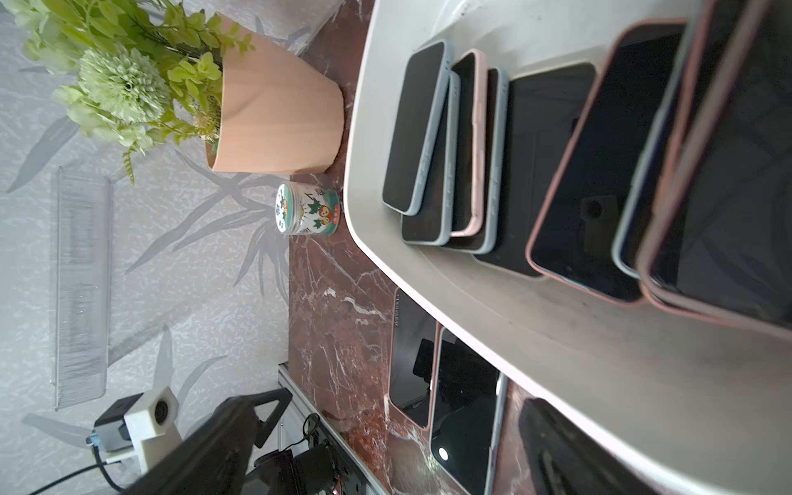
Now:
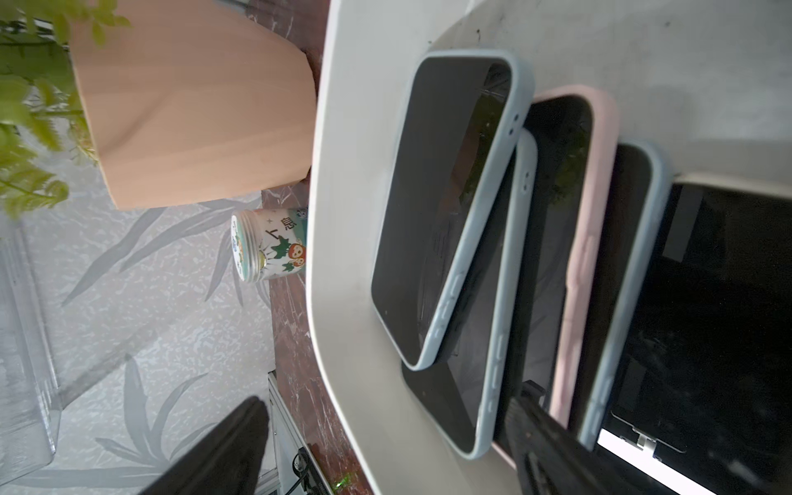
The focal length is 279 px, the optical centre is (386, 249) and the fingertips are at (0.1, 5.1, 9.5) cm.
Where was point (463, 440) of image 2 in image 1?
[435, 236]
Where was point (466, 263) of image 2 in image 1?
[433, 135]
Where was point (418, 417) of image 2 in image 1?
[413, 254]
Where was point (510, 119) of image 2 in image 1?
[445, 62]
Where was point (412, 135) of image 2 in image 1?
[406, 91]
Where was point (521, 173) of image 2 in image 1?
[453, 86]
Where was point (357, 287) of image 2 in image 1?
[374, 192]
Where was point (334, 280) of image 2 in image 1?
[362, 184]
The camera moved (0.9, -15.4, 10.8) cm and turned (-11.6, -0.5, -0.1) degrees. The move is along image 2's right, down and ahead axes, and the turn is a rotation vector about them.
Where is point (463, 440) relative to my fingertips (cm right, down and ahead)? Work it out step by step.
In image 1: (435, 236)
Lens distortion: small
With the camera's turn undone = (435, 236) rotated by (11.6, 0.5, 0.1) degrees = (439, 178)
Shift in y = 178 - 440 = -262 px
Pixels from centre = 178 - 249 = -71 px
Depth = (focal length * move down - pixels from centre * move ahead) / shift = (279 * (-15.4) - (-71) * 10.8) / (-262) = (-4296.6 - (-766.8)) / (-262) = -3529.8 / (-262) = 13.5 cm
Right of the camera ~ 3.7 cm
Down from the camera ~ 8.7 cm
Offset = (right, down, depth) - fingertips = (3.7, 8.7, 13.5) - (0.1, 5.1, 9.5) = (3.6, 3.6, 4.0) cm
Between the fingers? no
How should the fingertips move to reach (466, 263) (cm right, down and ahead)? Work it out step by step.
In image 1: (433, 135)
Lens distortion: small, but non-square pixels can throw off triangulation
Depth by eye ~ 12.7 cm
Right of the camera = (x - centre x) * depth / focal length = (466 - 386) * 12.7 / 279 = 3.6 cm
Down from the camera = (y - centre y) * depth / focal length = (263 - 249) * 12.7 / 279 = 0.6 cm
Offset = (right, down, depth) - fingertips = (3.6, 0.6, 12.7) - (0.1, 5.1, 9.5) = (3.5, -4.5, 3.2) cm
Between the fingers? no
